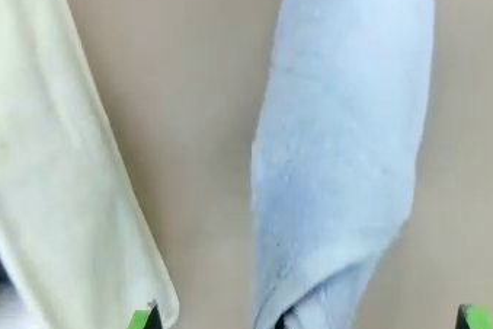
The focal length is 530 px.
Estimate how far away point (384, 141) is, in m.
0.18
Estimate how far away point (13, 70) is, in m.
0.23
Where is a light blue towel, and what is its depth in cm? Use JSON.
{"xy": [345, 105], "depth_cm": 18.4}
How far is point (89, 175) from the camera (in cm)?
27.4
